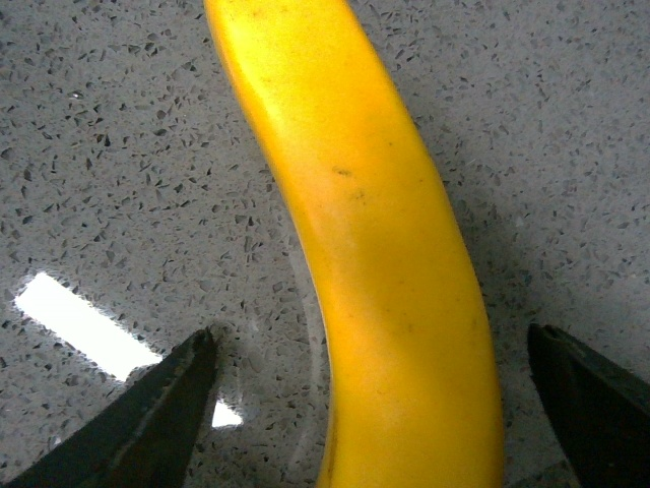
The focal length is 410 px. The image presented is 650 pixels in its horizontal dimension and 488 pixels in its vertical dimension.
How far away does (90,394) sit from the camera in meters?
0.101

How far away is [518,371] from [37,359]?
0.127 m

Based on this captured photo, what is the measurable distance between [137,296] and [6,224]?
1.53 inches

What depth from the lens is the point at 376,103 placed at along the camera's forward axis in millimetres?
81

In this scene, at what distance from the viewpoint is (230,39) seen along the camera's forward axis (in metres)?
0.082

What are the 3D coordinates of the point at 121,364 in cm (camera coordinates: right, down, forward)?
(-5.2, 2.9, 10.2)

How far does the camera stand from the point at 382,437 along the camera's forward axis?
74mm

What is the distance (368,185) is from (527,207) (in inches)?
2.63

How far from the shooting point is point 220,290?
107mm

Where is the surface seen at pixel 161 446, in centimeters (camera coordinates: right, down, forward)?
(-3.1, 3.7, 7.6)

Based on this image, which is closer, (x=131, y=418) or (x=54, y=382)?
(x=131, y=418)

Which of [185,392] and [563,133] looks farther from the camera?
[563,133]

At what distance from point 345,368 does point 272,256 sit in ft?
0.135

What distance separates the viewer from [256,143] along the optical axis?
0.113 metres

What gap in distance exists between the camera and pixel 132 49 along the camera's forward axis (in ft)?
0.371

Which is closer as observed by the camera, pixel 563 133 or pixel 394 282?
pixel 394 282

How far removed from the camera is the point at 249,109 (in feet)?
0.274

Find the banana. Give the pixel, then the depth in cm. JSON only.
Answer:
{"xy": [376, 265], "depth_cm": 7.6}
